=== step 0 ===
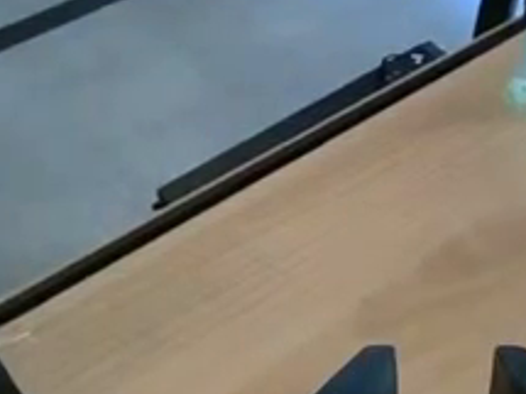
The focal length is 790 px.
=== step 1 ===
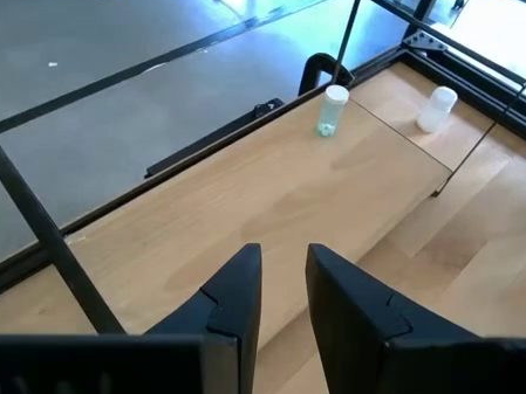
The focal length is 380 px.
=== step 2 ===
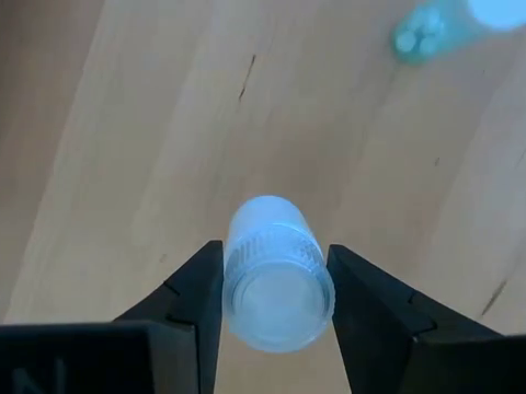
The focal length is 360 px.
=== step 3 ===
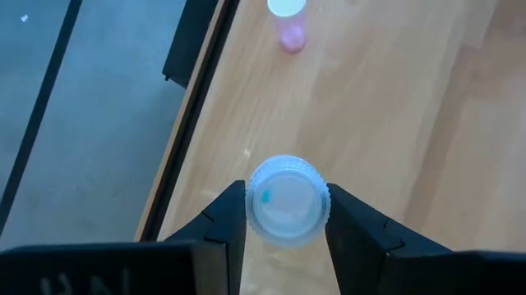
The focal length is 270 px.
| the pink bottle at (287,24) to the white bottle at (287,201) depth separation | 10.3cm |
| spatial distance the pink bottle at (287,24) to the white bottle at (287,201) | 15.3cm |
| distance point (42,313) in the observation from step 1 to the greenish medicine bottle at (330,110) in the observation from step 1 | 37.8cm |
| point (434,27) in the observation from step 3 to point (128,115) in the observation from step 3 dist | 135.3cm |
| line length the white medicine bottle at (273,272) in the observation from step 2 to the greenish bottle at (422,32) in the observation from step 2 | 12.6cm |
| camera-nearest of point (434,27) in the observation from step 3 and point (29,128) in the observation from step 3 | Point (434,27) in the observation from step 3 |
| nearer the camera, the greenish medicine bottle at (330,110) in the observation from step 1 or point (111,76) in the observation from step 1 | The greenish medicine bottle at (330,110) in the observation from step 1 |
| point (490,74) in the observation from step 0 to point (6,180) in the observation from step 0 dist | 135.1cm |
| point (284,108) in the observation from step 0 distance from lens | 178.4cm |
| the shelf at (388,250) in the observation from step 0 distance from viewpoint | 40.6cm |
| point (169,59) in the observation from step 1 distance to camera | 205.6cm |
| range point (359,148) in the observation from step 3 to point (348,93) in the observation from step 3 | 4.9cm |
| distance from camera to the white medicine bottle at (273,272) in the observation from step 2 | 9.3cm |
